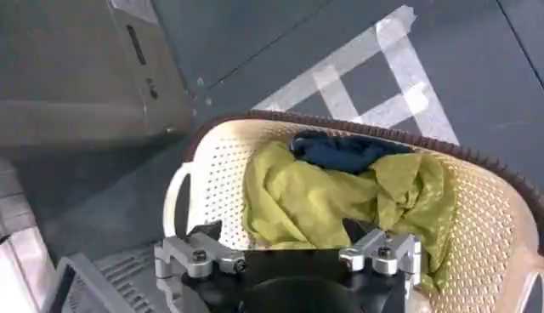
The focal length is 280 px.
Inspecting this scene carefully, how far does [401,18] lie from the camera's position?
437mm

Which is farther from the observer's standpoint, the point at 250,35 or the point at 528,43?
the point at 250,35

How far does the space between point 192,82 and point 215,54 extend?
82mm

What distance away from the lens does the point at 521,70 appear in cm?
39.0

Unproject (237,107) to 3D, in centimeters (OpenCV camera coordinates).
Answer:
(-7.2, -10.8, 57.6)

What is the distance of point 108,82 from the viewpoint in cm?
45.5

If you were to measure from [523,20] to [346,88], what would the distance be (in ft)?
0.807

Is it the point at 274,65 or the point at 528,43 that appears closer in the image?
the point at 528,43

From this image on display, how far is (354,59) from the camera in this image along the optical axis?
0.474 meters

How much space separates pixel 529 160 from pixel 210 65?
57.1 cm

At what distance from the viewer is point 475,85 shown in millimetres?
412

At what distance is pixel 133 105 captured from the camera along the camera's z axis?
483 millimetres

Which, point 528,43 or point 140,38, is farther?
point 140,38

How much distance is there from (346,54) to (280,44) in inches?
4.95

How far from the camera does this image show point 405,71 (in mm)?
446

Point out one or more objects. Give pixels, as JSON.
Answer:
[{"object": "yellow-green cloth", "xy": [314, 200]}, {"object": "laundry basket", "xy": [501, 246]}]

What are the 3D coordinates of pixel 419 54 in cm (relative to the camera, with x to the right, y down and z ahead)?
(22.9, -16.5, 43.5)

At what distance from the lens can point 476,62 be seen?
1.339ft
